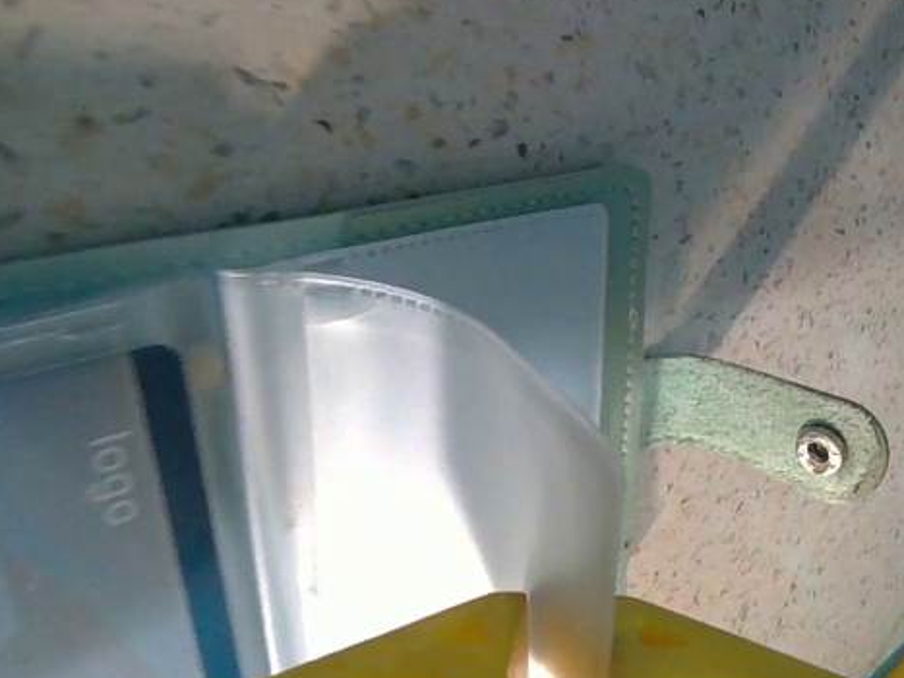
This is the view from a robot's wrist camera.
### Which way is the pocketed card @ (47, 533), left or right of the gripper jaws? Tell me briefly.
The lateral correction needed for the pocketed card @ (47, 533) is to the left.

